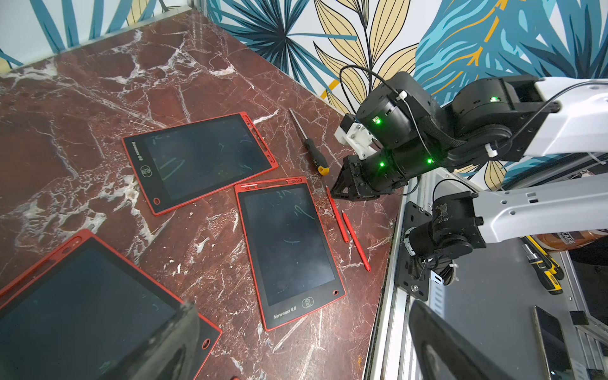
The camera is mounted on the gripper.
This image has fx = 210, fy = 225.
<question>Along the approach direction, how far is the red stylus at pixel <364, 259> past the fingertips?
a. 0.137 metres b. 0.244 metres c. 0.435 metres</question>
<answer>b.</answer>
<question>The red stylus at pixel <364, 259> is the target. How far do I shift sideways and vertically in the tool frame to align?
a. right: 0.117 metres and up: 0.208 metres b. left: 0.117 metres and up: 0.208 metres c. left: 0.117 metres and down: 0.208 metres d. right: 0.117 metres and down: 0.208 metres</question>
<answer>d.</answer>
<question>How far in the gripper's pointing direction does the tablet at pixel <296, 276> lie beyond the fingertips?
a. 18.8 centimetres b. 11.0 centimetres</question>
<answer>a.</answer>
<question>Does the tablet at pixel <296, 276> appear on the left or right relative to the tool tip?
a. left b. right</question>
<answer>a.</answer>
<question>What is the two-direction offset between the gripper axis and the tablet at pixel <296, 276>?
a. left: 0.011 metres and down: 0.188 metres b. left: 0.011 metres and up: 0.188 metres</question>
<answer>a.</answer>
